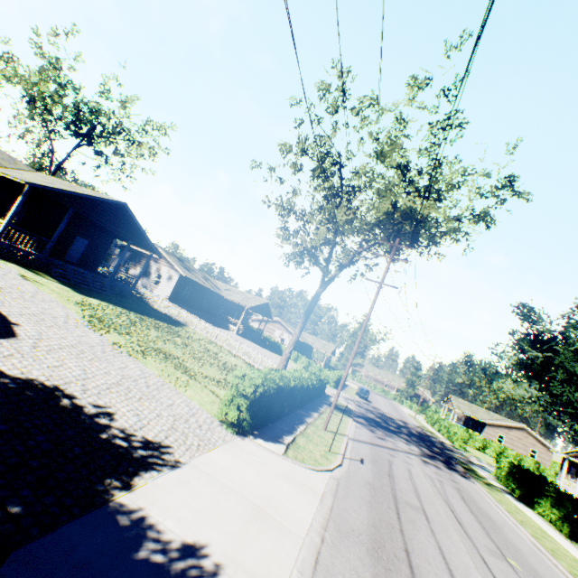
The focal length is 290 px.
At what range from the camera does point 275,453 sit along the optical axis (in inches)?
389

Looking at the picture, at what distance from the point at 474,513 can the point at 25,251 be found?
2748 cm

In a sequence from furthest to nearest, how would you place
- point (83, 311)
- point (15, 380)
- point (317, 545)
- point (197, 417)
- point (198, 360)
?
point (198, 360), point (83, 311), point (197, 417), point (15, 380), point (317, 545)

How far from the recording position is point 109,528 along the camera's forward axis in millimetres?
4539

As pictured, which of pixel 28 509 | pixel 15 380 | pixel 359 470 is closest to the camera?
pixel 28 509

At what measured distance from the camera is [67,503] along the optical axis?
464 centimetres

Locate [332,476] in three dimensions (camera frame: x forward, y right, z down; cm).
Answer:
(1034, 157, 671)

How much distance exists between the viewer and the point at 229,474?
7.50 metres

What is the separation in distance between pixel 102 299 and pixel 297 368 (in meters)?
13.7

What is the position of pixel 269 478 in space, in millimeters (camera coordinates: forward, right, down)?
(8164, -549, 5345)

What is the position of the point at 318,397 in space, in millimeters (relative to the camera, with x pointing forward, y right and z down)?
(25922, 2633, 9761)

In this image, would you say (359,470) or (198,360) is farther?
(198,360)

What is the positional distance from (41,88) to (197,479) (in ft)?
149

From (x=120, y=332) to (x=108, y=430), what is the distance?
8665 millimetres

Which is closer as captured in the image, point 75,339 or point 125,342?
point 75,339

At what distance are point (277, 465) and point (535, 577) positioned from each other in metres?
9.30

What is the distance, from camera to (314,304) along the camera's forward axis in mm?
23094

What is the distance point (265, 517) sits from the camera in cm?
641

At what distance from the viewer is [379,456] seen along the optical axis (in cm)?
1587

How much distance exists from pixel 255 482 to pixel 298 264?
53.3 ft

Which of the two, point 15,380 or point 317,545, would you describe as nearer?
point 317,545

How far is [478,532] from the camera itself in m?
11.2

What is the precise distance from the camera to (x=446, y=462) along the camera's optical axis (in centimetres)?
2270
